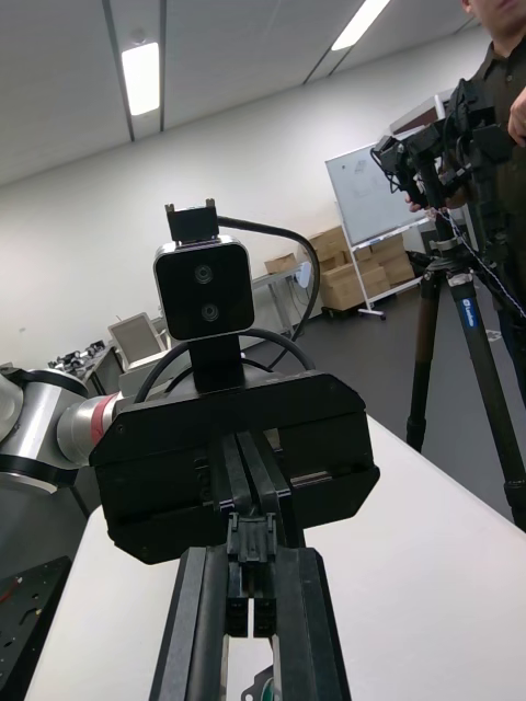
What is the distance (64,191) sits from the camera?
14.741 ft

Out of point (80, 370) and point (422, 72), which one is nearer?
point (80, 370)

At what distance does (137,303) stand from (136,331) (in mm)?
571

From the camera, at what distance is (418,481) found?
0.741 metres

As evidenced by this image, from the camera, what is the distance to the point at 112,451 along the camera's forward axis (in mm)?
165

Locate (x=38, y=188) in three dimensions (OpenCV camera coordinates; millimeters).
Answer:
(-2275, -1702, 4458)

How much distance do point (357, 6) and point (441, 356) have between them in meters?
3.022

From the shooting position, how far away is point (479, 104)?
0.718 meters

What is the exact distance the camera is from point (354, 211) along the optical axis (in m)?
4.311

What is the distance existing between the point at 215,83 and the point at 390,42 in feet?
6.668

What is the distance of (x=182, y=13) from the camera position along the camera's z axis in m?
2.891

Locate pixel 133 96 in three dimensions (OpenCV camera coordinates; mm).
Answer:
(-1052, -2169, 3628)

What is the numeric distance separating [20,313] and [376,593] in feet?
15.997

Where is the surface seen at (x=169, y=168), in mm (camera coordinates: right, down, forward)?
(-940, -1973, 4605)

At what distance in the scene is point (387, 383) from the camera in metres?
2.855

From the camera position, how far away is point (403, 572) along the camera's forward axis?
57.1 cm

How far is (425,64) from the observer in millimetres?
4851

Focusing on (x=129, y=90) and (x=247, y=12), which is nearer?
(x=247, y=12)

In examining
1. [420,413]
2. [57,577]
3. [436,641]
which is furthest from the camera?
[57,577]

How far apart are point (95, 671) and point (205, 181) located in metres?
4.694

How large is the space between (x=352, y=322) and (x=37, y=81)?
3404 mm

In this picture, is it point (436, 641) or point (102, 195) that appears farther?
point (102, 195)

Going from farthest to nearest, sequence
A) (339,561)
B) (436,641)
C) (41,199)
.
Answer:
(41,199) → (339,561) → (436,641)
